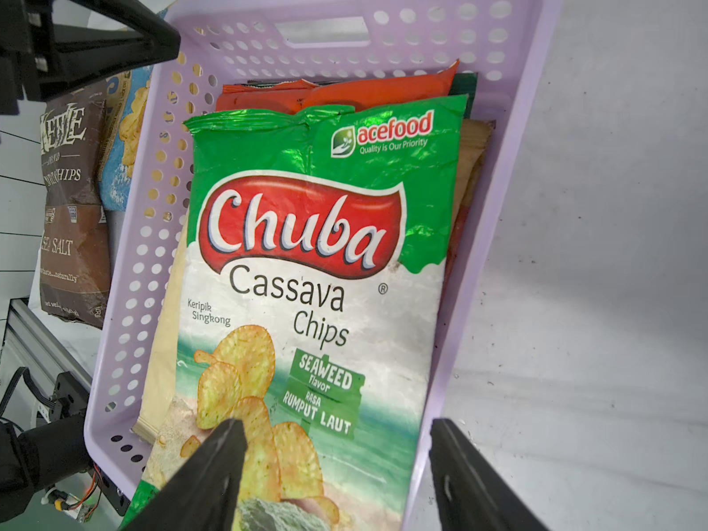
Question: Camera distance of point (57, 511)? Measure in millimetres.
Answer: 387 mm.

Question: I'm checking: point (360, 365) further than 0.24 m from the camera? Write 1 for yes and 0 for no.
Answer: 0

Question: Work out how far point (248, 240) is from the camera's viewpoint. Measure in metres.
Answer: 0.191 m.

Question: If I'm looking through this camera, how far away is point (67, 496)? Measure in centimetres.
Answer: 36.0 cm.

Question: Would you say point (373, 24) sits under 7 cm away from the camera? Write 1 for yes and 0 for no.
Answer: 0

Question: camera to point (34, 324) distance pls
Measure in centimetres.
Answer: 44.0 cm.

